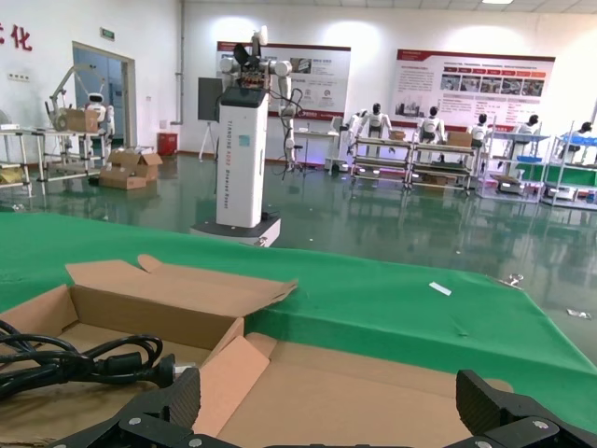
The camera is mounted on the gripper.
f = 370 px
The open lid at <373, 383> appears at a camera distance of 0.409 m.
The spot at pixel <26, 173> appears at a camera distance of 4.091 m.
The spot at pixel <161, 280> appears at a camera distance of 0.599 m.
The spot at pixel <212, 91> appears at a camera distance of 6.535 m.
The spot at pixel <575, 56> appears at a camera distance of 5.574 m.
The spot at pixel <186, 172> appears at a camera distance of 5.829 m.
